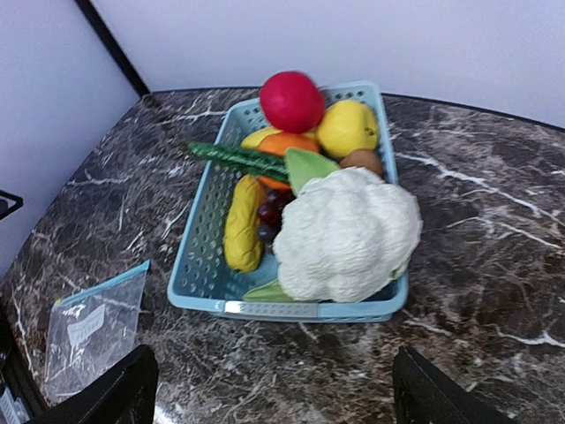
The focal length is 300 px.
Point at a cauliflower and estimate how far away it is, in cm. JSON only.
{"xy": [351, 225], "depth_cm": 18.9}
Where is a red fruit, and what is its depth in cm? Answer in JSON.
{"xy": [293, 103], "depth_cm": 32.5}
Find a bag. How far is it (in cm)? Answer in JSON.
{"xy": [93, 322], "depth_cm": 37.3}
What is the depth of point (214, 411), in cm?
26.4
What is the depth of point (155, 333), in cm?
34.0
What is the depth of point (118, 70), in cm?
76.9
